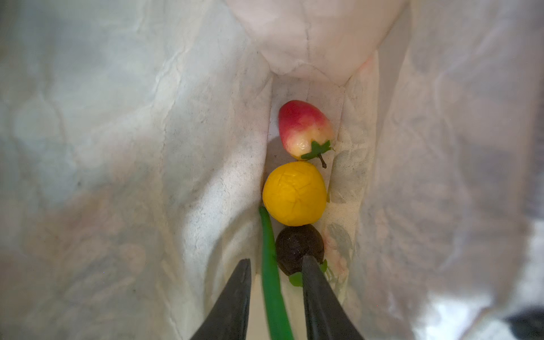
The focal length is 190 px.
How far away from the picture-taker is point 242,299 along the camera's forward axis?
0.077m

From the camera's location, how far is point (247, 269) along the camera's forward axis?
86 millimetres

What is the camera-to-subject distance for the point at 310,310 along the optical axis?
61 millimetres

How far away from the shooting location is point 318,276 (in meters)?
0.076

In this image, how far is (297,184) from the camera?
15.3 centimetres

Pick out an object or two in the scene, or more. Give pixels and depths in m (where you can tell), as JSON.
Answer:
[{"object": "green stalk", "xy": [268, 235]}, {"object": "yellow fruit", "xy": [294, 193], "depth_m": 0.152}, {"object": "dark fruit", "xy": [297, 247]}, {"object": "red fruit", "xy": [303, 129], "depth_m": 0.156}]

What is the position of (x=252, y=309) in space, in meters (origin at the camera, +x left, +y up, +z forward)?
(0.016, -0.098, 0.135)

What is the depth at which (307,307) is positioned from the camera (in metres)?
0.062

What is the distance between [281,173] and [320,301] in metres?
0.100

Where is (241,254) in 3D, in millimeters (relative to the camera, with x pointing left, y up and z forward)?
(26, -66, 144)

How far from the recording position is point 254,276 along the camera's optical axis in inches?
5.85

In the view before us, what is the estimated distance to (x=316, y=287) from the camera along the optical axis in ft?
0.233
